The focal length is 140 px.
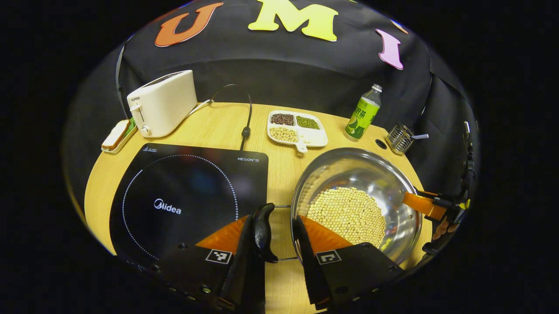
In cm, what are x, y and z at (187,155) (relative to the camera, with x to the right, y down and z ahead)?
(-15.7, -0.6, 20.6)

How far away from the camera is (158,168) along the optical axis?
17.3cm

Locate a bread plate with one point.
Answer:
(115, 137)

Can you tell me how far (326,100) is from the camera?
537mm

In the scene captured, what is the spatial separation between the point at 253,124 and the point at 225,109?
0.144 metres

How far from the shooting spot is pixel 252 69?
41.9cm

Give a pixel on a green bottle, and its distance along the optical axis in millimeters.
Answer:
[362,115], 304 millimeters

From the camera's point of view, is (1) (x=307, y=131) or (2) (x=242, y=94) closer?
(1) (x=307, y=131)

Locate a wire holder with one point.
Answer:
(399, 137)

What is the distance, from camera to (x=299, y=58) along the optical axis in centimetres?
39.3

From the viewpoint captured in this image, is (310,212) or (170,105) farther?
(170,105)

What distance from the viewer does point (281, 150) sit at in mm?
294

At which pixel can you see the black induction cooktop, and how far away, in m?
(183,192), 0.160 m

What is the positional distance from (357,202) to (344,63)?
1.886 ft

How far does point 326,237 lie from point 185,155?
244 millimetres

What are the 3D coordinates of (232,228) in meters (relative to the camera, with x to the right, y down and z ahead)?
(-0.042, 0.074, 0.112)

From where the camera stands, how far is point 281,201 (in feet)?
0.692

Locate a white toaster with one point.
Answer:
(161, 102)

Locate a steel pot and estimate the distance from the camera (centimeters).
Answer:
(350, 158), 21.7 centimeters

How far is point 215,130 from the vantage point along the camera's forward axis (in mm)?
318

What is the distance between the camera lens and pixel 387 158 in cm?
34.7

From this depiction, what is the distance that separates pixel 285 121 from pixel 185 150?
0.855ft

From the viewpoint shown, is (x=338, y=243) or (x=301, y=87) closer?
(x=338, y=243)
